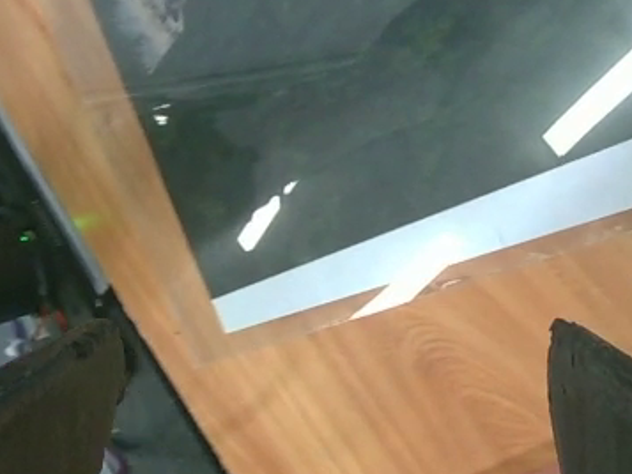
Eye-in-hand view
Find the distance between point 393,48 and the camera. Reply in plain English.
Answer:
Point 393,48 sits about 22.6cm away.
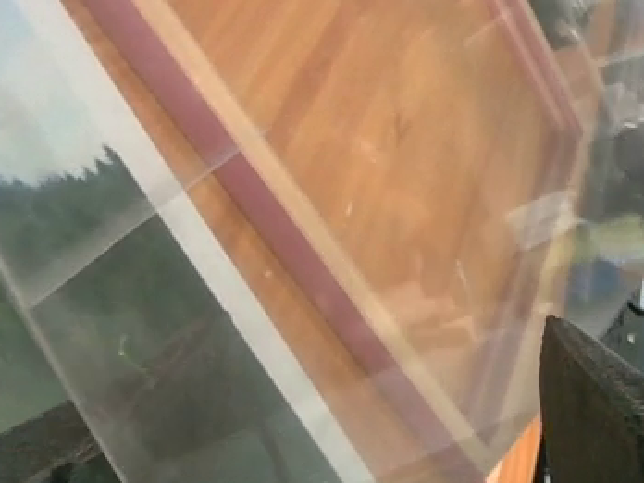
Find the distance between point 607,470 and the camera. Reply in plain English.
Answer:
Point 607,470 sits about 9.9cm away.
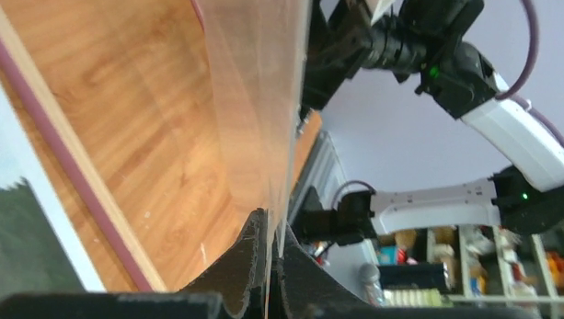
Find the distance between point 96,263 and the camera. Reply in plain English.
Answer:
Point 96,263 sits about 36.1cm away.
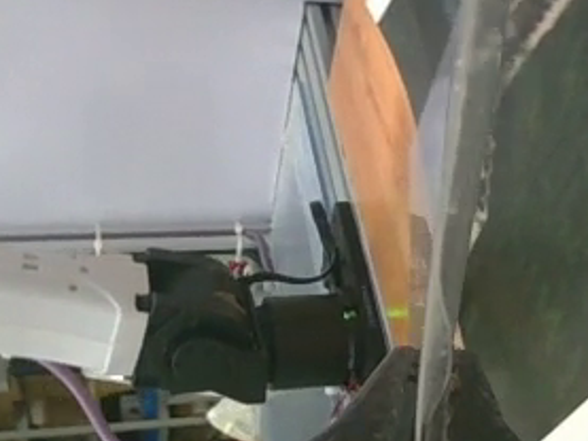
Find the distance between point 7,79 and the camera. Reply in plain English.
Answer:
Point 7,79 sits about 82.3cm away.
